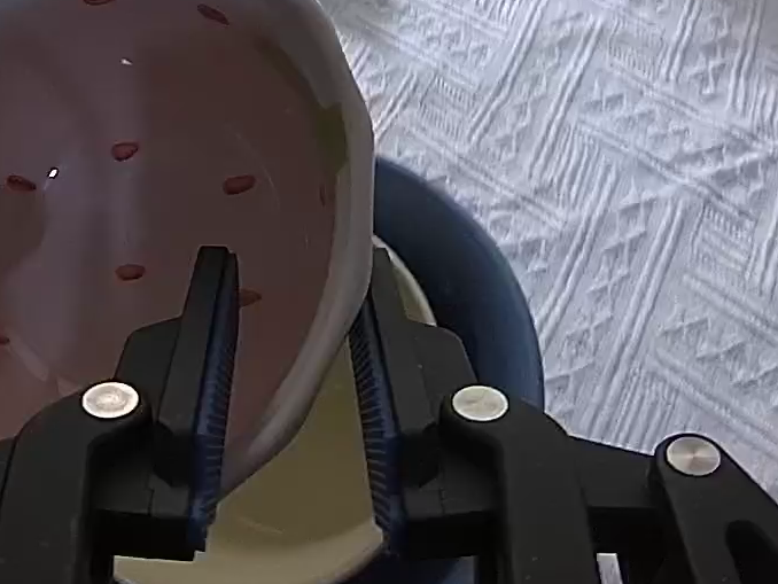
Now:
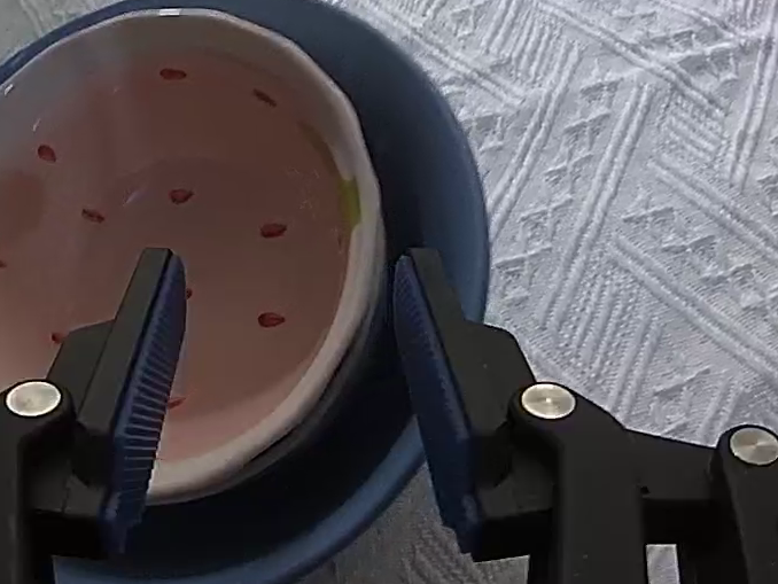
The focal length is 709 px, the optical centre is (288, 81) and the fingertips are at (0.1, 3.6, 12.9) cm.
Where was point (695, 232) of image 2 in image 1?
[728, 340]
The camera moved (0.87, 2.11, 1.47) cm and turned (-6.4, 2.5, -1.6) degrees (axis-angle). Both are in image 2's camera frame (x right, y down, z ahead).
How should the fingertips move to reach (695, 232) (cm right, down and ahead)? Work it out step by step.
Match in image 1: (728, 340)
Lens distortion: too large to triangulate
Depth ≈ 19.1 cm
Right of the camera ≈ 12.7 cm
Down from the camera ≈ 4.7 cm
From the fingertips = (right, down, depth) − fingertips = (12.7, 4.7, 19.1) − (0.1, 3.6, 12.9) = (12.6, 1.1, 6.2) cm
Between the fingers? no
